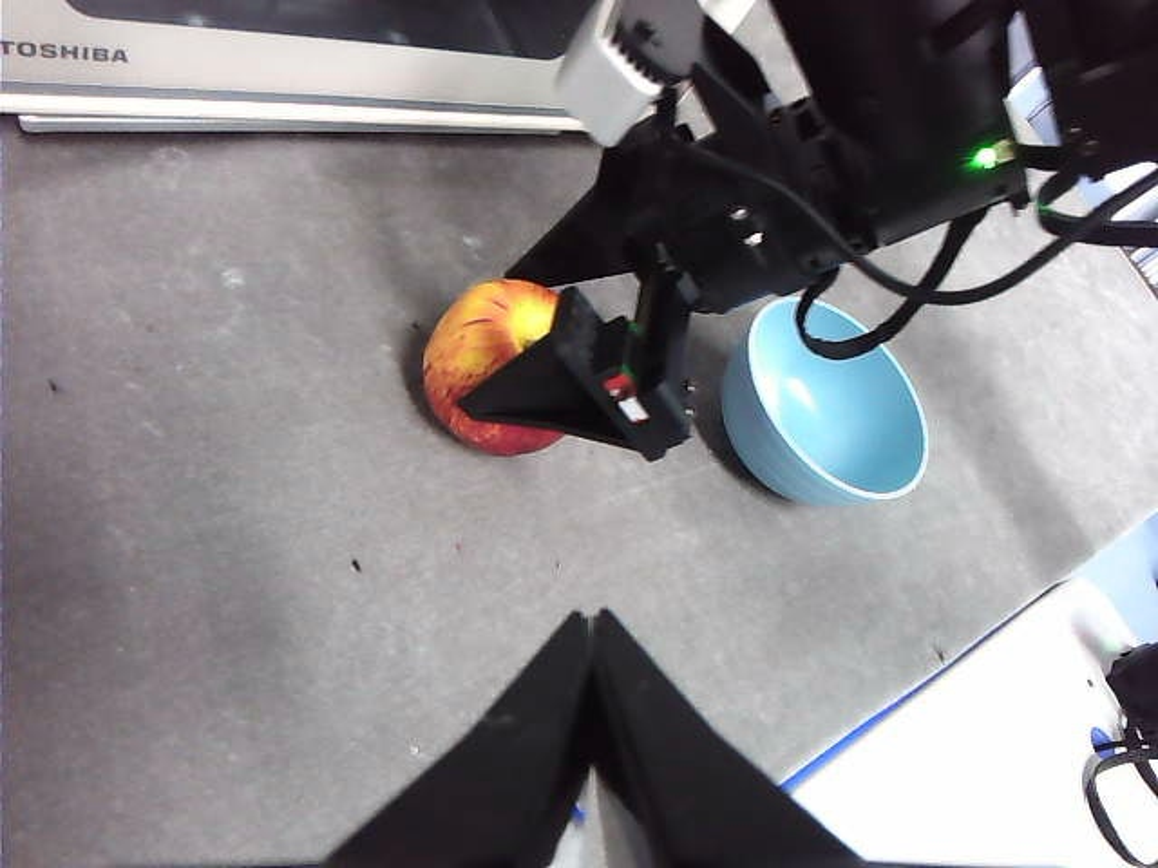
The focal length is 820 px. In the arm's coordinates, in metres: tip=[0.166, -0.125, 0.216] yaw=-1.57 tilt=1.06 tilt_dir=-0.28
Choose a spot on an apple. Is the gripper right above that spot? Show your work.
Apple: at (487, 342)
Going straight down, the gripper lands at: (326, 857)
Error right in the picture ~ 0.015 m
Error up in the picture ~ 0.172 m
Picture right, in the arm's axes = (cos(yaw), sin(yaw)) = (cos(-1.57), sin(-1.57)) = (0.001, -1.000)
Picture up, in the arm's axes = (-sin(yaw), cos(yaw)) = (1.000, 0.001)
Move = error right * picture right + error up * picture up = 0.015 * (0.001, -1.000) + 0.172 * (1.000, 0.001) = (0.172, -0.015) m
Target = tip + move = (0.166, -0.125) + (0.172, -0.015) = (0.338, -0.140) m
Distance to move = sqrt(0.172**2 + (-0.015)**2) = 0.173 m
Lined up (within 0.02 m)? 0.173 >= 0.02, so no
